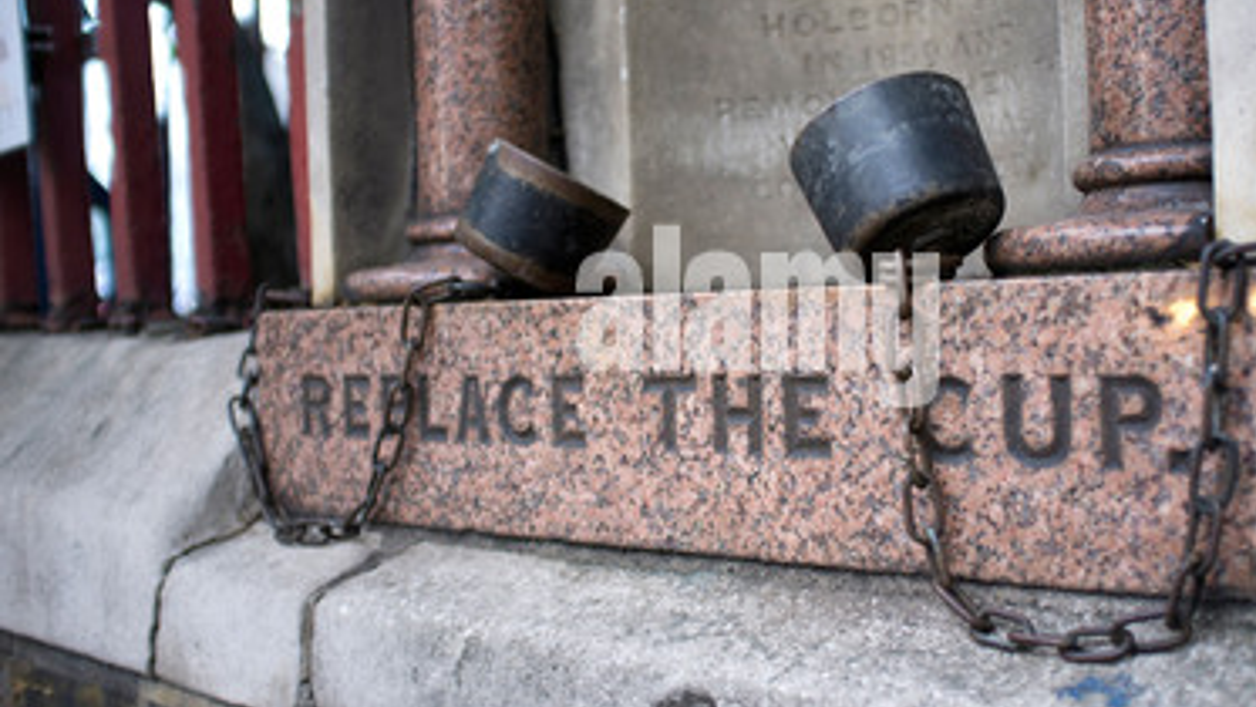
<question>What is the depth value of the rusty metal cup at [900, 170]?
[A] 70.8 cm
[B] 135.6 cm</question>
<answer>A</answer>
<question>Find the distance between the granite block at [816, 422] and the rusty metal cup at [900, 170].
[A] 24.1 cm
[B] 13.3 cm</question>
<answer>B</answer>
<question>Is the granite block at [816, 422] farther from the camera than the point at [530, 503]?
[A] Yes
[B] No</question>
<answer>B</answer>
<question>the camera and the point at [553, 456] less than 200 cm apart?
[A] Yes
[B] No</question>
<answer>A</answer>
